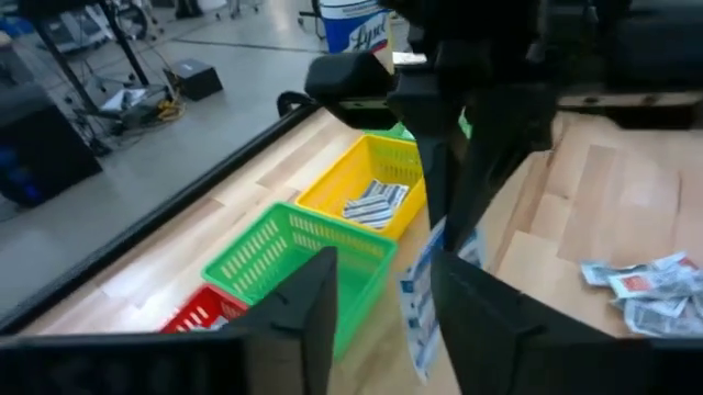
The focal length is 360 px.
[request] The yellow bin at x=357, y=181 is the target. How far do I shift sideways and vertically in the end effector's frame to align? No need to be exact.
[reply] Left: 1 cm / down: 8 cm.
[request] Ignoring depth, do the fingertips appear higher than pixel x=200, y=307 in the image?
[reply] Yes.
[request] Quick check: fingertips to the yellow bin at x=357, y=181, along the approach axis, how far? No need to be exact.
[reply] 35 cm.
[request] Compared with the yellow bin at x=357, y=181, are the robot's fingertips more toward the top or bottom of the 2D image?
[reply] Bottom.
